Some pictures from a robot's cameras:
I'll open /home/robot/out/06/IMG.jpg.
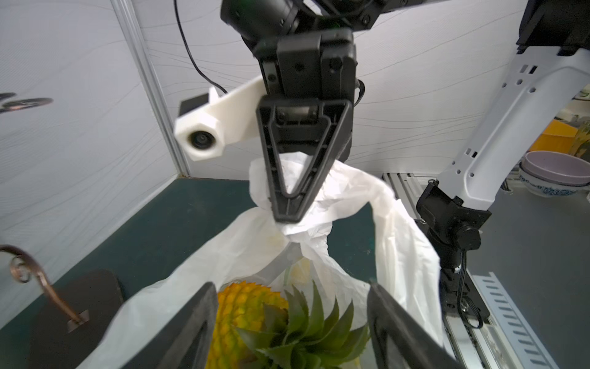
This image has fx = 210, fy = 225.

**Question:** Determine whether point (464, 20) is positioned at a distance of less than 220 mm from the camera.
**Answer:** No

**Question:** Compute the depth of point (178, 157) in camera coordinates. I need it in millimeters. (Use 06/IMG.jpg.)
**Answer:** 746 mm

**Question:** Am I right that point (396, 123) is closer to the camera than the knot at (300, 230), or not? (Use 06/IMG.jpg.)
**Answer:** No

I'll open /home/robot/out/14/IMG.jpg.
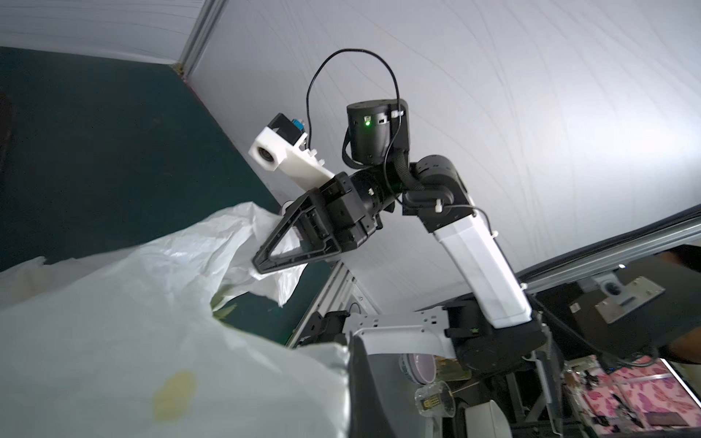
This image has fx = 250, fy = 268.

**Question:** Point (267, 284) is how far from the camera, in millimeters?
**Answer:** 239 mm

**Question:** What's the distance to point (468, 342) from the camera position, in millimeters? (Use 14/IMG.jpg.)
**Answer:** 351 mm

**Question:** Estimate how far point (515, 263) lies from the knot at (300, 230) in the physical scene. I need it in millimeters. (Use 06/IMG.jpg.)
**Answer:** 496 mm

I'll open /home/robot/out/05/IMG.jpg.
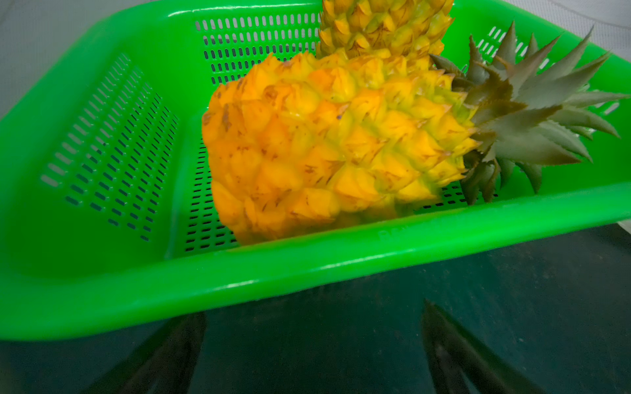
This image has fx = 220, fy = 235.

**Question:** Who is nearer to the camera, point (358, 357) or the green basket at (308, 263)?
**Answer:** The green basket at (308, 263)

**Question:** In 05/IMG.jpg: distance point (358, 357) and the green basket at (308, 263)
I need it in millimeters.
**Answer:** 98 mm

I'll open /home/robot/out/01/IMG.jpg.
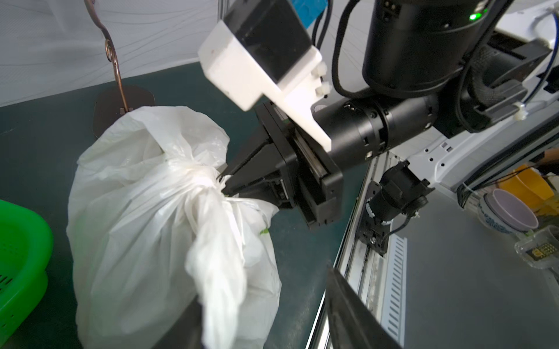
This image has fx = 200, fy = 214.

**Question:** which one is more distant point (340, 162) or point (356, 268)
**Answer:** Point (356, 268)

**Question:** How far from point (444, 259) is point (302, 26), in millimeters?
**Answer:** 588 mm

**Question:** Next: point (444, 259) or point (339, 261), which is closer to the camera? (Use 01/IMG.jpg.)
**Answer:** Point (339, 261)

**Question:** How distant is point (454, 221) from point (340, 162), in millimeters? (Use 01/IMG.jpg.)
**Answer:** 613 mm

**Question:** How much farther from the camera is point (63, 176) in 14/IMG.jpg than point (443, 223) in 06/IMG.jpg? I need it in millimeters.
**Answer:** 74 mm

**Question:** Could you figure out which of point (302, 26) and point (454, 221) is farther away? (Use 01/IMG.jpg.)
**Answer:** Point (454, 221)

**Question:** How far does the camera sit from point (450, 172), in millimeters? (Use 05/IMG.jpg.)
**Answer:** 112 mm

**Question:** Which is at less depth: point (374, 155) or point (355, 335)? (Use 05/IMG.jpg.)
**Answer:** Point (374, 155)

